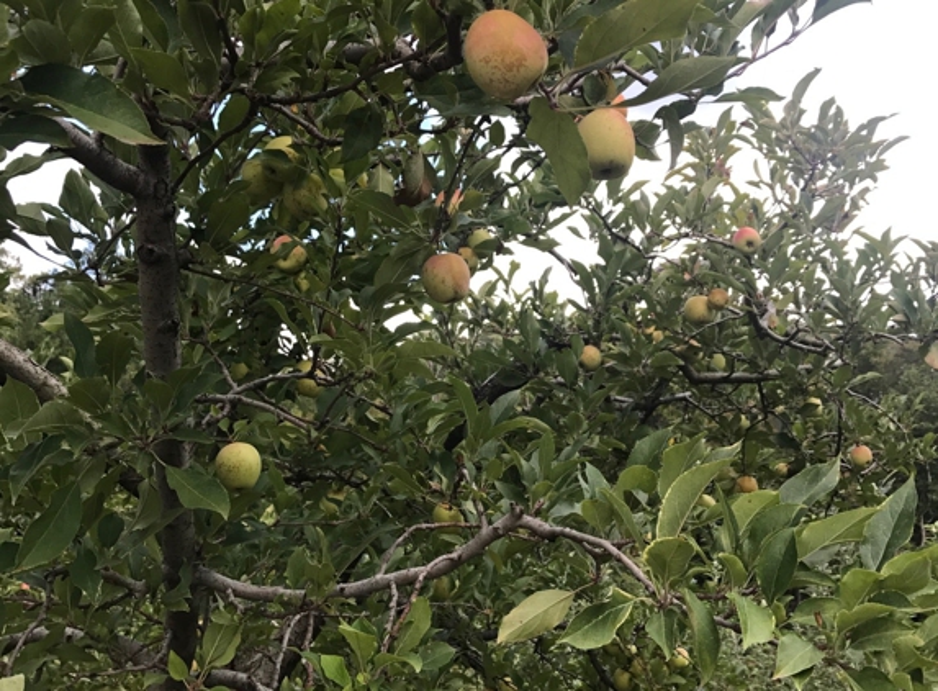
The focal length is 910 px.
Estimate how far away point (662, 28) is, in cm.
67.3
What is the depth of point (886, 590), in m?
0.699
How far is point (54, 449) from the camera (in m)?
0.938
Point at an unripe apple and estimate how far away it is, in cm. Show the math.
Pixel: (505, 54)
Edges: (485, 13), (523, 94)
Size in pixels = sqrt((523 - 485)**2 + (94 - 13)**2) = 89 px
Real size ~ 7.0 cm
Distance from the camera = focal length * real size / size in pixels = 910 * 7.0 / 89 = 71.6 cm
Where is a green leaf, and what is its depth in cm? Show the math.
Pixel: (90, 102)
Edges: (28, 71), (161, 143)
Size in pixels = sqrt((161 - 28)**2 + (143 - 71)**2) = 151 px
Real size ~ 10.2 cm
Distance from the camera = focal length * real size / size in pixels = 910 * 10.2 / 151 = 61.5 cm
